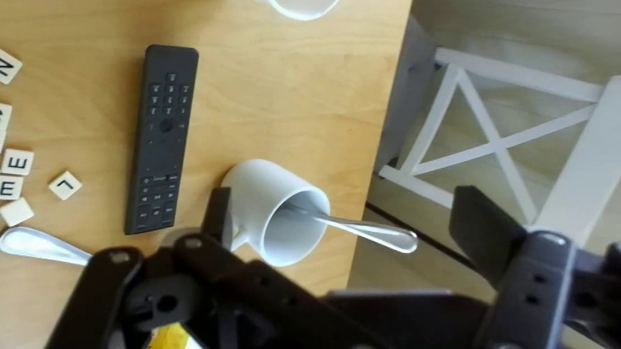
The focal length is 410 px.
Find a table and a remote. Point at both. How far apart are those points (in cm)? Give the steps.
Table: at (264, 93), depth ≈ 43.1 cm
Remote: at (163, 139), depth ≈ 35.8 cm
Gap in the image plane ≈ 10.1 cm
Depth gap = 43.1 - 35.8 = 7.3 cm
Total distance = sqrt(gap in the image plane^2 + depth gap^2) = sqrt(10.1^2 + 7.3^2) = 12.5 cm
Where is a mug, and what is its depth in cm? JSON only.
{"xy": [255, 190], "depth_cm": 39.5}
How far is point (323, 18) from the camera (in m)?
0.440
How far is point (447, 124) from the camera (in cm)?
109.4
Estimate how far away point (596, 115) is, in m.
0.866
